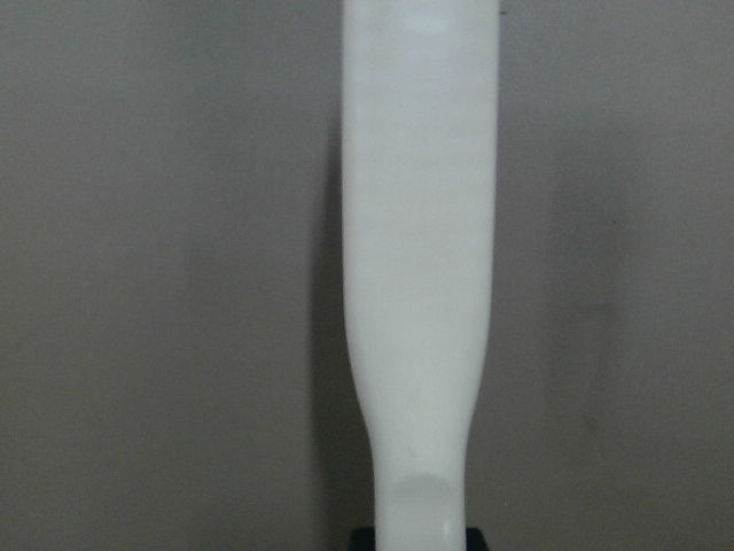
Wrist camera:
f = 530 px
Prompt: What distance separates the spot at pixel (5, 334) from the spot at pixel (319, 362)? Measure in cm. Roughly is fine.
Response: It comes to 16 cm.

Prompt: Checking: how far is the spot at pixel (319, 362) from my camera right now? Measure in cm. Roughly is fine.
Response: Estimated at 26 cm.

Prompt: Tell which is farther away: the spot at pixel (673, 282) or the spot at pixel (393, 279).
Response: The more distant is the spot at pixel (673, 282).

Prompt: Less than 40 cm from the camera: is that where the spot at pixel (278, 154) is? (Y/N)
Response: Y

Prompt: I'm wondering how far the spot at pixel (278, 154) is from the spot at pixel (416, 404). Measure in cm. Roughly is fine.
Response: Straight line: 17 cm.

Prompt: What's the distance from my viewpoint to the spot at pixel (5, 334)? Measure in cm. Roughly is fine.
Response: Approximately 27 cm.

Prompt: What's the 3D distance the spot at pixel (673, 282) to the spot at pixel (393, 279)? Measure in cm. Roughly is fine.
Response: I'd say 19 cm.

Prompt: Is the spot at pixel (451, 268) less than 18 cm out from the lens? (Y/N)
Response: Y

